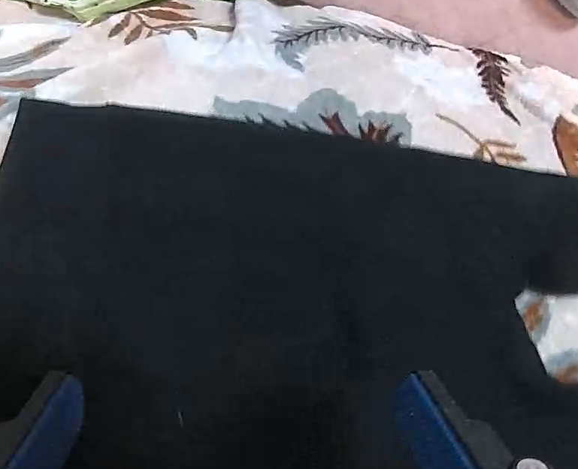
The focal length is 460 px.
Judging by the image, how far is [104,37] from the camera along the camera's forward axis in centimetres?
30.9

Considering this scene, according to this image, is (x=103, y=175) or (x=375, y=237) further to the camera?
(x=375, y=237)

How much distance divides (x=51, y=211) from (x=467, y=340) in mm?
199

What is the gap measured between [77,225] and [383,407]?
148 mm

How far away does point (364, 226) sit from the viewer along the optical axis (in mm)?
225

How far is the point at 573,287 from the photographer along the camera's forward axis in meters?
0.269

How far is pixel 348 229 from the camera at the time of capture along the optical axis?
0.222 metres

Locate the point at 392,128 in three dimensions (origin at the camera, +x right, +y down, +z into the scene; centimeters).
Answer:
(7.7, -7.8, 32.9)

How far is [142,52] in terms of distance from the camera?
30.6 cm

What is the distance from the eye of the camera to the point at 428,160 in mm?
271

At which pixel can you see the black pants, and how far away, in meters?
(264,299), 0.189 meters

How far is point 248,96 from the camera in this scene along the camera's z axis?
0.307 meters

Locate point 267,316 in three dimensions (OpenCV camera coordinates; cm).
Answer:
(-0.9, 3.3, 18.5)

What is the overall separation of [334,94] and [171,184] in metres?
0.176

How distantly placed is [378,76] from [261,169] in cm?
19.7

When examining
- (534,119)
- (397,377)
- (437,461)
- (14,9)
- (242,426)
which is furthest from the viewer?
(534,119)

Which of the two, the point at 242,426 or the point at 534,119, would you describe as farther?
the point at 534,119

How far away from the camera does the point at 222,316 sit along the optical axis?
0.589ft
